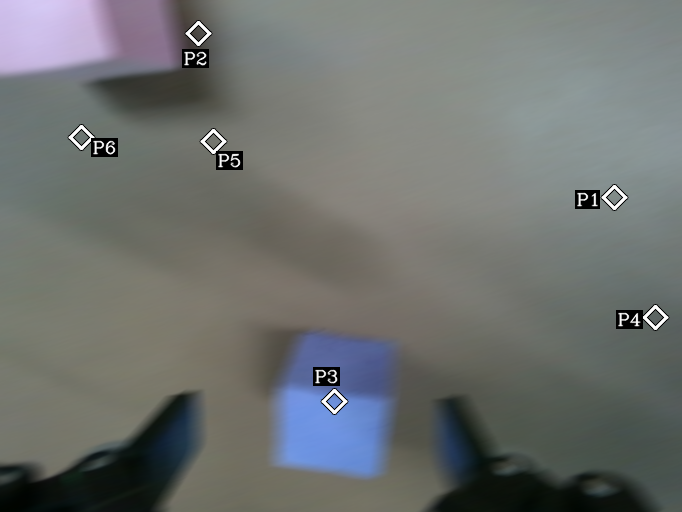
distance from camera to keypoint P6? 0.246 meters
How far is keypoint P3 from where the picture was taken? 0.225 meters
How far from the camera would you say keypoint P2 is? 0.218 meters
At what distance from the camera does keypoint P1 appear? 0.224 meters
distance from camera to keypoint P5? 0.238 meters
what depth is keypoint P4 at 0.247 meters
